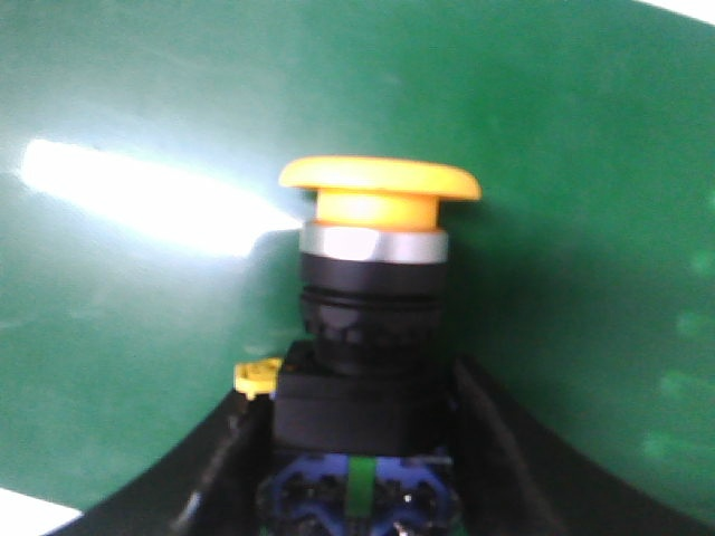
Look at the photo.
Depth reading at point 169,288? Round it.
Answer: roughly 13 cm
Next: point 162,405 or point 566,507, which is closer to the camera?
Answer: point 566,507
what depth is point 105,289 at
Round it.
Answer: roughly 13 cm
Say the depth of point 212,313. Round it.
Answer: roughly 13 cm
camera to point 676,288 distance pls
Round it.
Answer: roughly 13 cm
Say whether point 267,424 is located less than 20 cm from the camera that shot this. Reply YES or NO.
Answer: YES
